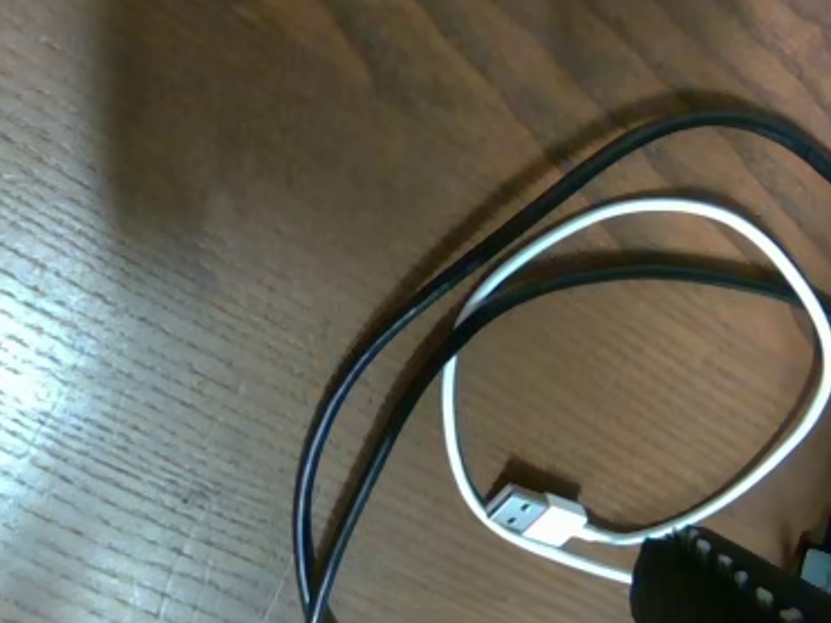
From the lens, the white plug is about 20.1 cm away.
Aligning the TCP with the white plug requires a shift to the right.
